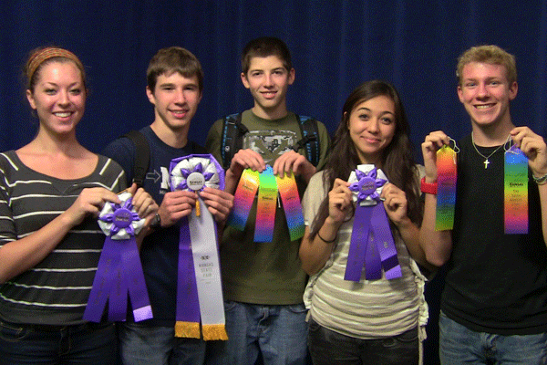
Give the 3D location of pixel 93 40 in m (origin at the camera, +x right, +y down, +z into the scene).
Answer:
(-0.89, -0.70, 2.50)

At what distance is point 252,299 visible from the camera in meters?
1.71

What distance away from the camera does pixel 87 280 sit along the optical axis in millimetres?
1415

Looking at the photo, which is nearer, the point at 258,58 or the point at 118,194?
the point at 118,194

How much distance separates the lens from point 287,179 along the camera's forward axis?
1.68m

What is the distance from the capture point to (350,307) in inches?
60.7

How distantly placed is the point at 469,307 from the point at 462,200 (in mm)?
325

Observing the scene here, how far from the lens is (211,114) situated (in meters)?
3.00

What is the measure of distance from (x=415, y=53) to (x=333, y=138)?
0.69 metres

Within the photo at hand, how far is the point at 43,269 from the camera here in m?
1.36

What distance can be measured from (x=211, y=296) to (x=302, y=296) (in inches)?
12.3

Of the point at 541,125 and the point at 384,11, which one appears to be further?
the point at 384,11

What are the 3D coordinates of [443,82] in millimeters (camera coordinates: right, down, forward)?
(717, -421, 2139)

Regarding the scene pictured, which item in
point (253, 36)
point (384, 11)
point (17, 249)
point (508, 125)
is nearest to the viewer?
point (17, 249)

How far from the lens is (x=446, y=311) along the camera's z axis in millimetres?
1594

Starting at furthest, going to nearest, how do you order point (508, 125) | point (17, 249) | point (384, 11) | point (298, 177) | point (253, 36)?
point (253, 36)
point (384, 11)
point (298, 177)
point (508, 125)
point (17, 249)

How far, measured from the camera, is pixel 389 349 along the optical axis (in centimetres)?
153

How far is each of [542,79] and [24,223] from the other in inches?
71.5

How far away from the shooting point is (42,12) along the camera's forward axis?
2266 millimetres

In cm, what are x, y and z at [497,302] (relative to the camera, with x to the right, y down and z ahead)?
(66, 35, 149)

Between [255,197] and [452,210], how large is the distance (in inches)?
26.1

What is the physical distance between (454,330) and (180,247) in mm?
885

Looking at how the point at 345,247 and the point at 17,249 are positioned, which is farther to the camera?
the point at 345,247
